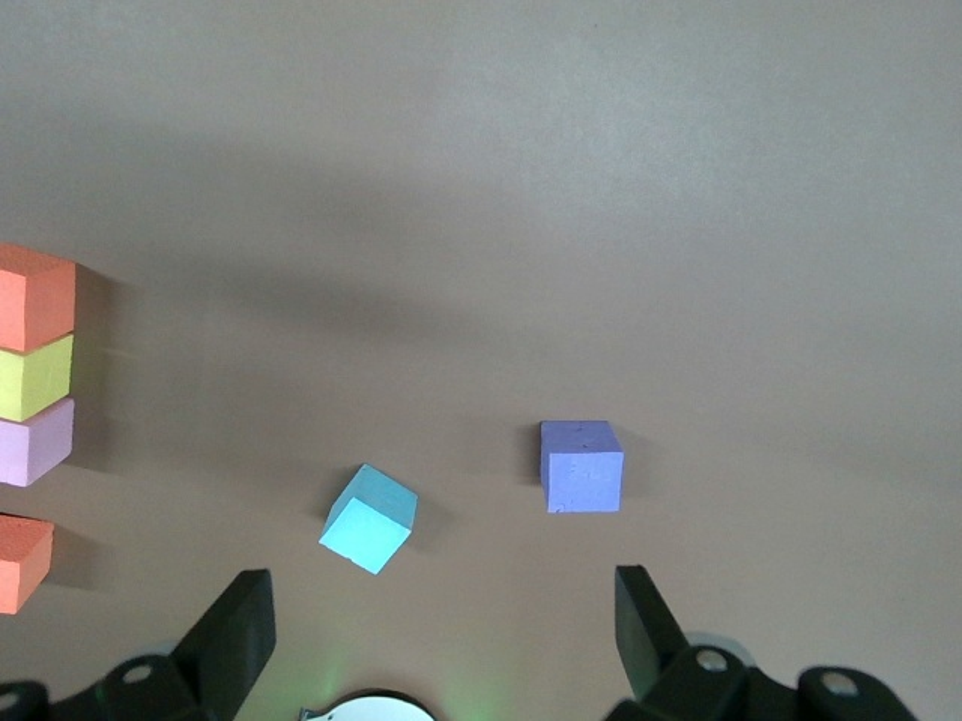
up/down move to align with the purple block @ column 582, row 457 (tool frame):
5.6 cm down.
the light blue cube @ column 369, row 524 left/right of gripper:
Left.
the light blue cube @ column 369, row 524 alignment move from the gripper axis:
8.6 cm to the left; 12.1 cm down.
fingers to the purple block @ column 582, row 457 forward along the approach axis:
31.5 cm.
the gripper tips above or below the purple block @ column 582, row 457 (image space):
Below.
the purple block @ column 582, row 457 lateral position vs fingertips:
9.5 cm to the right.
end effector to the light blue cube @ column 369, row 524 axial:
33.1 cm.
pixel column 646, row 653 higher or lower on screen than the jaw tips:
Lower.
